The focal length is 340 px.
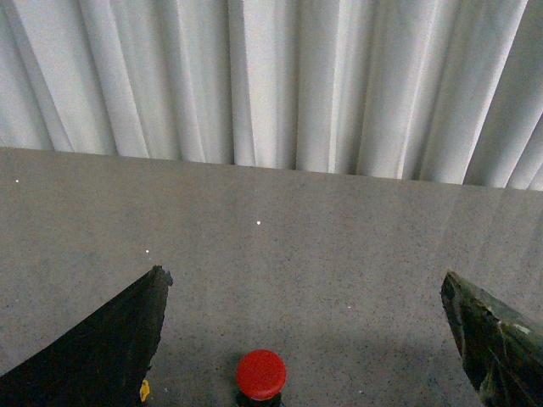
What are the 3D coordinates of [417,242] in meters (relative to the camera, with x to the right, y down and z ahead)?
(0.219, 0.052, 0.505)

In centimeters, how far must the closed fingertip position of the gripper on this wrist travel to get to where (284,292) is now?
32.8

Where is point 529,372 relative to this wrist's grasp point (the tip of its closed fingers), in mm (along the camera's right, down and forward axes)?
(44, 12, -33)

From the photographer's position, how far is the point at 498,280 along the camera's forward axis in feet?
1.429

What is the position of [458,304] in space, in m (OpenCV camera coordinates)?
(0.050, 0.026, 0.090)

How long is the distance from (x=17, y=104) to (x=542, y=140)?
1.046 m

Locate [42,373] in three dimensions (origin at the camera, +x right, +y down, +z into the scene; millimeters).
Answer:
(-41, 30, 60)

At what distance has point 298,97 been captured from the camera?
0.659m

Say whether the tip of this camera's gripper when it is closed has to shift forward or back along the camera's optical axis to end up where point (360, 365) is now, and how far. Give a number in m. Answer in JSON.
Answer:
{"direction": "forward", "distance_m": 0.231}

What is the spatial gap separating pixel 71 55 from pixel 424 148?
0.722m

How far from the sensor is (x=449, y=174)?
0.661 meters

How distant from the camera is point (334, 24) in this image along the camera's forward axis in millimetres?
546

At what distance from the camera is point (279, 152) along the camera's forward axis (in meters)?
0.726

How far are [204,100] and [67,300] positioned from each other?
445mm

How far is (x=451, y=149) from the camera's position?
0.632m

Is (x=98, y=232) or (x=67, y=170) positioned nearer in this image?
(x=98, y=232)

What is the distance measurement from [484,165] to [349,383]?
54.0cm

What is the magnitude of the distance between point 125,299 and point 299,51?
0.613 m

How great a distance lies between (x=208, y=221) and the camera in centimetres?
55.6

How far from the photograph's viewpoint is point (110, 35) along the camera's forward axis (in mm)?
608

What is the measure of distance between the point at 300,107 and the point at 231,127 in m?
0.156

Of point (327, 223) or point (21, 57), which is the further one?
point (21, 57)

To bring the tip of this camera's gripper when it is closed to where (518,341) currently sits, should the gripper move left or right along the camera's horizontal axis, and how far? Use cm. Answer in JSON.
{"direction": "right", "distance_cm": 4.4}

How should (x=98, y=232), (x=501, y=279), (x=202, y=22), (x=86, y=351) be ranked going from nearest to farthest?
(x=86, y=351) → (x=501, y=279) → (x=98, y=232) → (x=202, y=22)

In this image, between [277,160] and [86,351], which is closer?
[86,351]

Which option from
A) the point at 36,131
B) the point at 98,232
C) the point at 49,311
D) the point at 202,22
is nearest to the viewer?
the point at 49,311

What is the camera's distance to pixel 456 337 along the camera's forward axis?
0.091m
